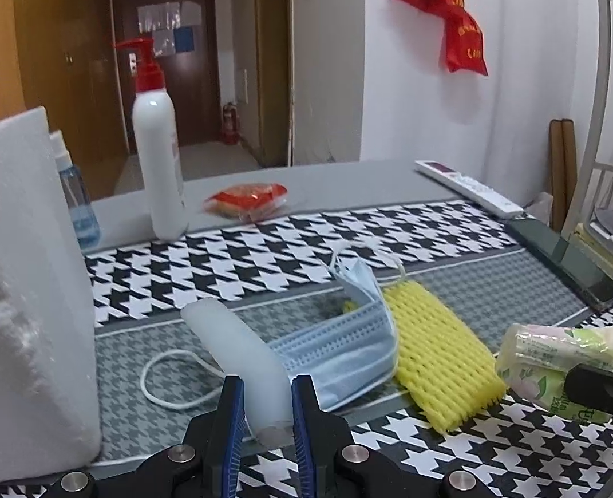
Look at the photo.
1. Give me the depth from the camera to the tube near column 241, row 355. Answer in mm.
131 mm.
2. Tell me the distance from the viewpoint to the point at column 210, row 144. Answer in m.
3.58 m.
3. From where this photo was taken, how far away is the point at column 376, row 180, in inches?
20 in.
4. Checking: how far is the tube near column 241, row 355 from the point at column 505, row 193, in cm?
209 cm.
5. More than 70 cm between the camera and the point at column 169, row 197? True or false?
False.
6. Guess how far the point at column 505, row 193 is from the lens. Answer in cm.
181 cm.
